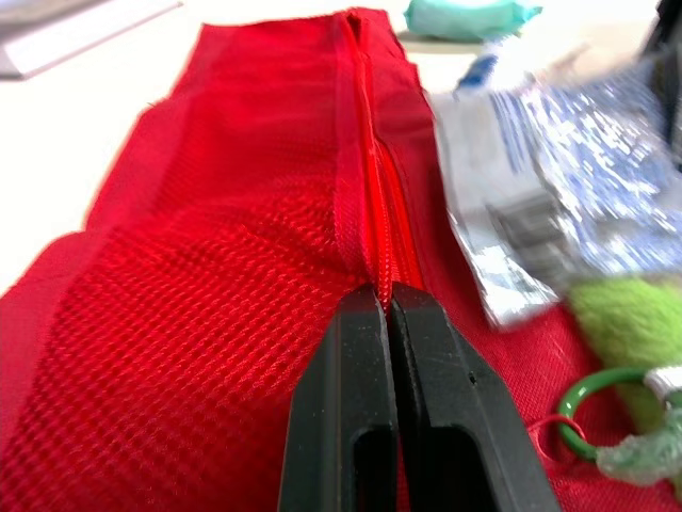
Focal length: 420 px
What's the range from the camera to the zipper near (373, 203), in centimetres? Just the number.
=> 11.2
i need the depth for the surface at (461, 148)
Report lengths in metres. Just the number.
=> 0.123
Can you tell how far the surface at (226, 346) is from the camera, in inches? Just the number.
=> 4.0
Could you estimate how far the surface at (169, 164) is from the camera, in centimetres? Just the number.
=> 18.1
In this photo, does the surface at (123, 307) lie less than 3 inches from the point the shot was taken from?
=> No
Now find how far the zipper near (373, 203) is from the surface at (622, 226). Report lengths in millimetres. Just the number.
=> 69
